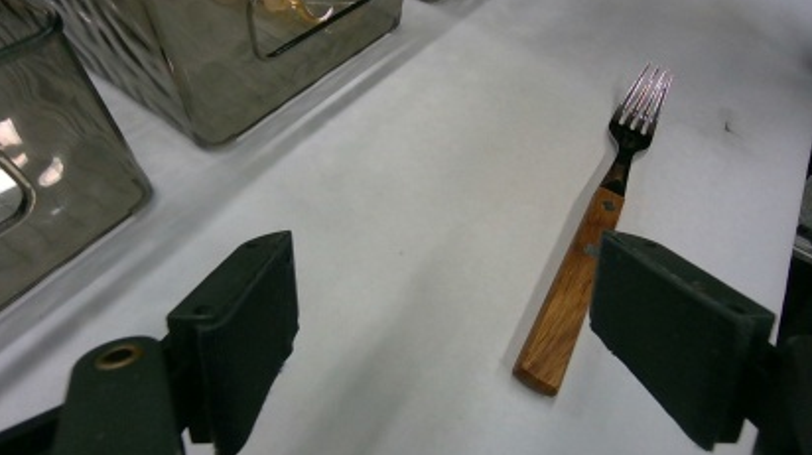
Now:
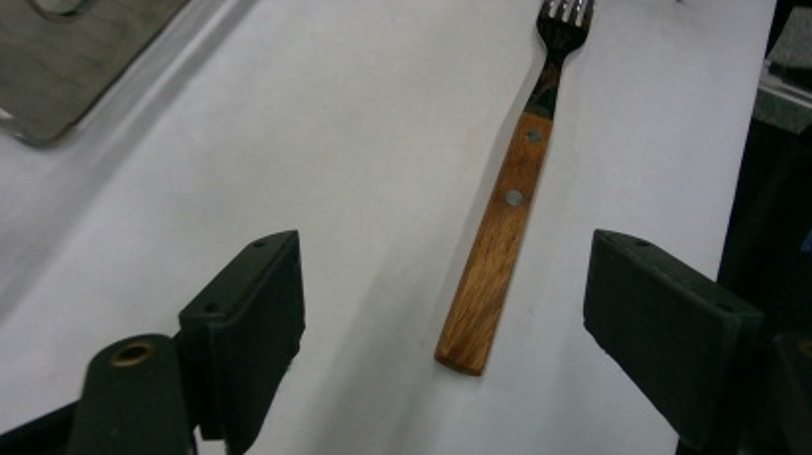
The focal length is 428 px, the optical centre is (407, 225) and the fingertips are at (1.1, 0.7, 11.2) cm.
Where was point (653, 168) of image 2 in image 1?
[709, 253]
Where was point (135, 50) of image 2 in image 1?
[292, 93]
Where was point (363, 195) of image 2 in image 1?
[458, 230]
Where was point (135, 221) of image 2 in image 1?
[268, 215]
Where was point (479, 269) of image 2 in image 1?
[559, 302]
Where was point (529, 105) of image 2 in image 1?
[602, 185]
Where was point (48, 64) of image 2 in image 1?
[225, 92]
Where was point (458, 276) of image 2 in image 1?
[538, 306]
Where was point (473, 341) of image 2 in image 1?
[552, 361]
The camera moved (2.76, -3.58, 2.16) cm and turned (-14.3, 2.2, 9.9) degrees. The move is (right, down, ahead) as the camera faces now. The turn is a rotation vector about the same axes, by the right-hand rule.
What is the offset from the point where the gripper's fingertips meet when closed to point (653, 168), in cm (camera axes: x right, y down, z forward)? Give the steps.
Same point in image 1: (709, 253)
Lens distortion: small
Corrected for the turn = (709, 253) rotated by (14.3, -2.2, -9.9) degrees = (685, 95)
Disparity in y = 95 - 168 = -73 px
Pixels from centre = 95 - 225 = -130 px
Depth = (focal length * move down - pixels from centre * move ahead) / disparity = (428 * (-3.58) - (-130) * 2.16) / (-73) = (-1532.24 - (-280.8)) / (-73) = -1251.44 / (-73) = 17.1 cm
Right of the camera = (x - centre x) * depth / focal length = (653 - 407) * 17.1 / 428 = 9.8 cm
Down from the camera = (y - centre y) * depth / focal length = (168 - 225) * 17.1 / 428 = -2.3 cm
From the fingertips = (right, down, depth) - fingertips = (9.8, -2.3, 17.1) - (1.1, 0.7, 11.2) = (8.7, -3.0, 5.9) cm
Between the fingers? no
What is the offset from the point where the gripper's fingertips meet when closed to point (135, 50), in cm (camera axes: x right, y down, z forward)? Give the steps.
Same point in image 1: (292, 93)
Lens distortion: small
Corrected for the turn = (292, 93) rotated by (14.3, -2.2, -9.9) degrees = (226, -11)
Disparity in x = 226 - 135 = 91 px
Pixels from centre = 226 - 407 = -181 px
Depth = (focal length * move right - pixels from centre * move ahead) / disparity = (428 * 2.76 - (-181) * 2.16) / 91 = (1181.28 - (-390.96)) / 91 = 1572.24 / 91 = 17.3 cm
Right of the camera: about -11.2 cm
Down from the camera: about -7.2 cm
From the fingertips = (right, down, depth) - fingertips = (-11.2, -7.2, 17.3) - (1.1, 0.7, 11.2) = (-12.3, -7.9, 6.1) cm
Between the fingers? no
